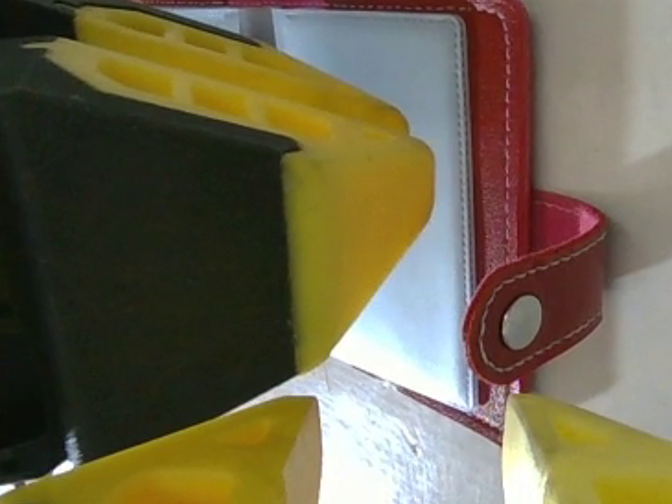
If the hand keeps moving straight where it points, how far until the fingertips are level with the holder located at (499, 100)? Roughly 6.9 cm
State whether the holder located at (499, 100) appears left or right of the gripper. Right
